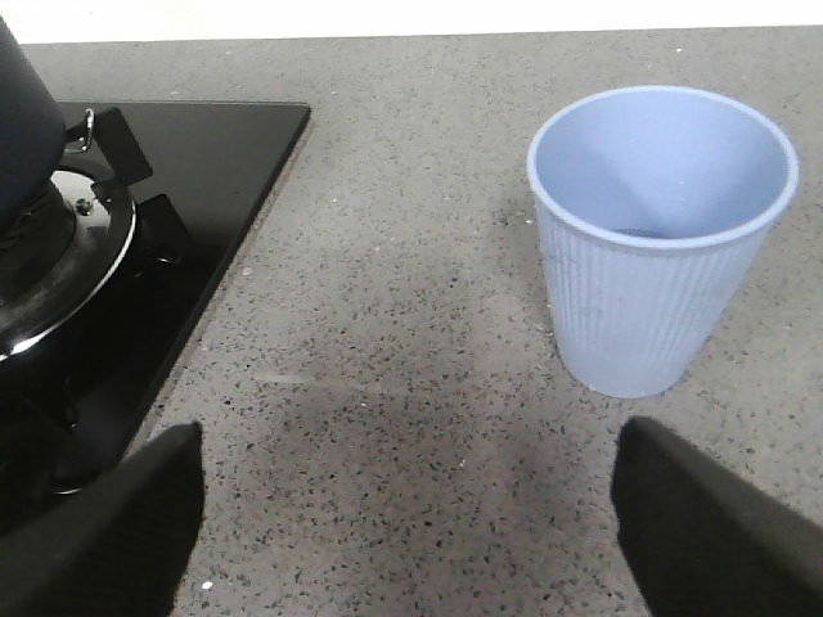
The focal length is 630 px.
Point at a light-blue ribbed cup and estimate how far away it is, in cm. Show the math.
Position in the image: (664, 183)
Edge pixels: (557, 342), (708, 92)
Size in pixels = sqrt((708 - 557)^2 + (342 - 92)^2) = 292 px
Actual size: about 11.0 cm
Distance = focal length * actual size / size in pixels = 630 * 11.0 / 292 = 23.7 cm
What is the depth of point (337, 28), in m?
0.522
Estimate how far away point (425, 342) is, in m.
0.303
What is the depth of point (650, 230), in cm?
26.8
